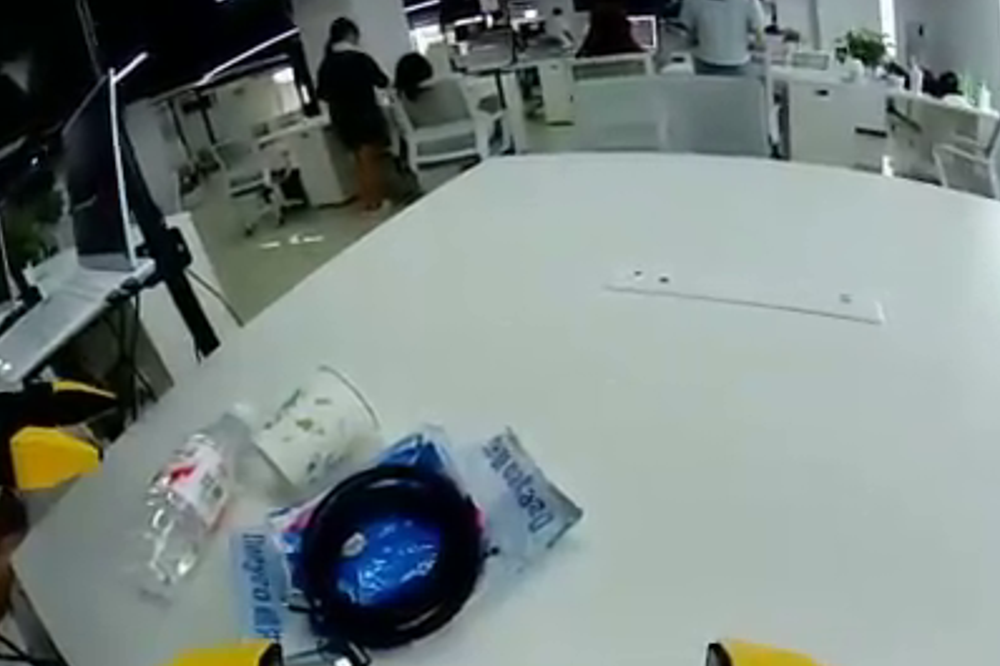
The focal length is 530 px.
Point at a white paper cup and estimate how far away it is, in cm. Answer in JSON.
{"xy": [322, 425], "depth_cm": 37.0}
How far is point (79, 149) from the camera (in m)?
0.526
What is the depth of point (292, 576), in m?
0.286
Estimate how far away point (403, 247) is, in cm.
76.0
